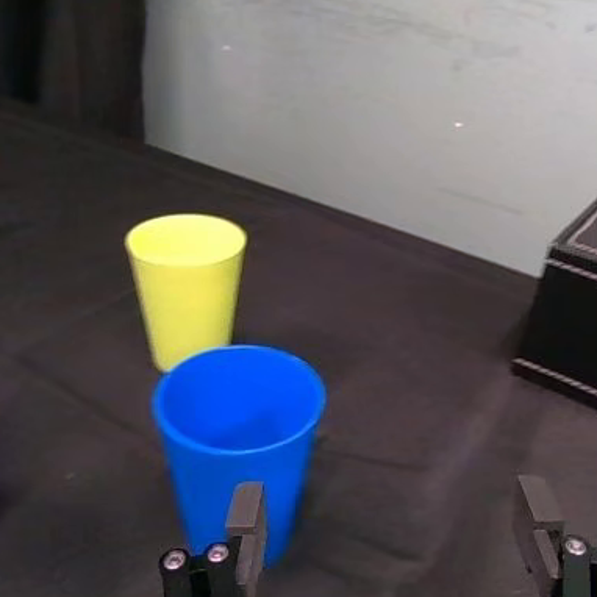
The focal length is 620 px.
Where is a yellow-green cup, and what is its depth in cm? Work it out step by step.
Location: (186, 286)
Edges: (137, 299), (241, 275)
Size in pixels = √((241 - 137)² + (299 - 275)²) = 107 px
Actual size ≈ 6.0 cm
Distance from the camera = focal length × actual size / size in pixels = 620 × 6.0 / 107 = 34.8 cm
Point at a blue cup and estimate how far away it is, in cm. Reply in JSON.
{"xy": [239, 436], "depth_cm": 28.3}
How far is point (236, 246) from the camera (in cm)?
35.2
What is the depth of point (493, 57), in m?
0.731
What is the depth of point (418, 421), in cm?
35.7
